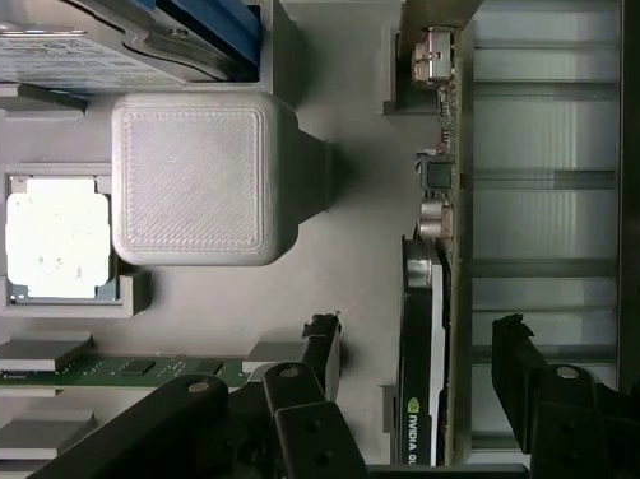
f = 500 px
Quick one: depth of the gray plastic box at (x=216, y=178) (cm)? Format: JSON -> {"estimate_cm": 8.1}
